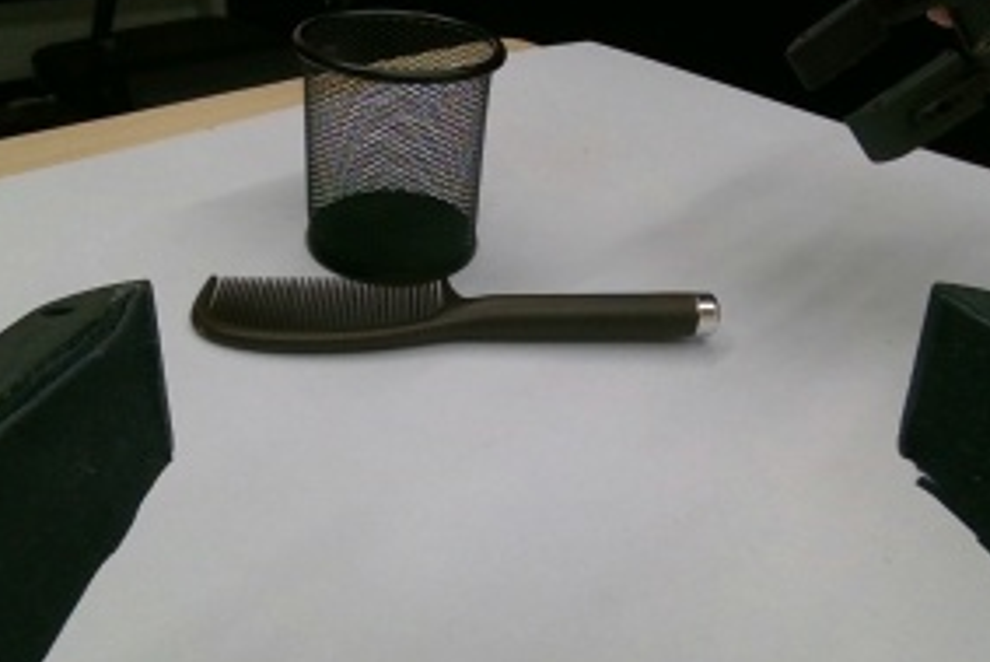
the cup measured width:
7.5 centimetres
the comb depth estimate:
31.3 centimetres
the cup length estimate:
12.8 centimetres
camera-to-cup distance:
32.8 centimetres
